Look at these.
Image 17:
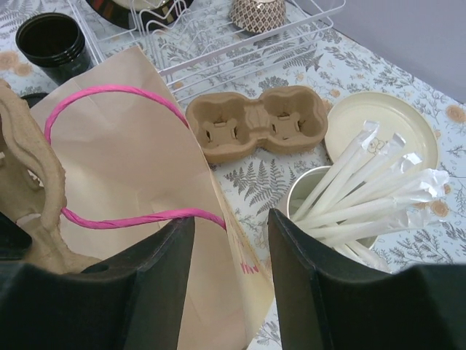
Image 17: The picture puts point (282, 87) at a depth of 0.453 meters.
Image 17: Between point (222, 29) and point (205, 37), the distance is 0.040 meters.
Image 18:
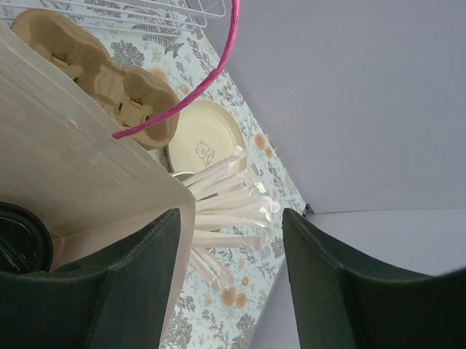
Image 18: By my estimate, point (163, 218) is 0.125 meters from the camera.
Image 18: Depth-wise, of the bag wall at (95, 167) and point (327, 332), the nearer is point (327, 332).
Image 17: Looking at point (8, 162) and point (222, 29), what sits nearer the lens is point (8, 162).
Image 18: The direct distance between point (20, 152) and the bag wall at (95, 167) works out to 0.055 meters.
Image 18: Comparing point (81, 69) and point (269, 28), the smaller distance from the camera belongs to point (81, 69).
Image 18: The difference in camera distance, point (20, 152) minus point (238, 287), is -0.388 meters.
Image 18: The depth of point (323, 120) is 0.636 meters.
